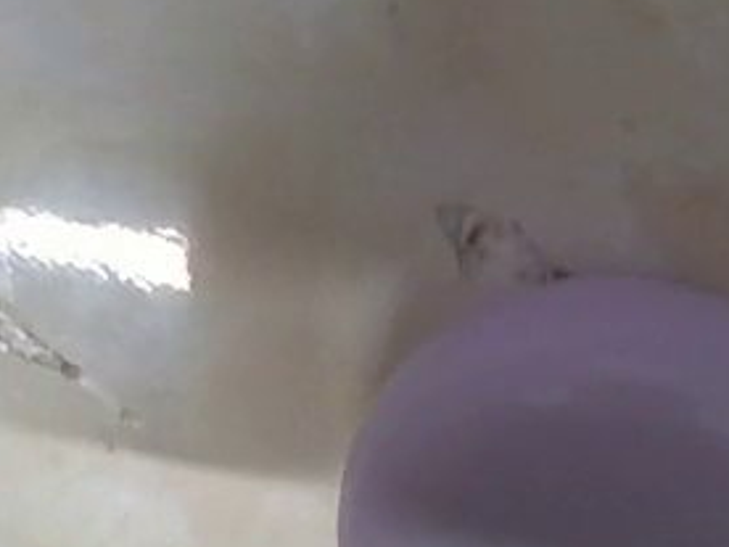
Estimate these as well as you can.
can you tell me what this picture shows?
it's a blurry view of a shiny beige-grey surface with a rounded purple object at the lower right, a small pale speckled thing just behind it, and a bright reflection with another thin speckled thing at the left.
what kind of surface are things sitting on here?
it looks like a smooth, shiny beige-grey surface with some shadows on it.
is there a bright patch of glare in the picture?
yes, there's a bright white glare over on the left side.
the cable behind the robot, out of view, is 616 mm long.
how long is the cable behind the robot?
616 mm
Is it the point at column 693, row 154 or the point at column 186, row 371 that's closer to the camera? Return JSON.
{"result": "point at column 693, row 154"}
In three-dimensional space, how far apart are the round purple case located at column 619, row 529 and the point at column 693, row 154, in cm? Return JSON.
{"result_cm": 3.2}
depth from camera for the round purple case located at column 619, row 529
I need it in cm. Return JSON.
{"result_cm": 8.2}
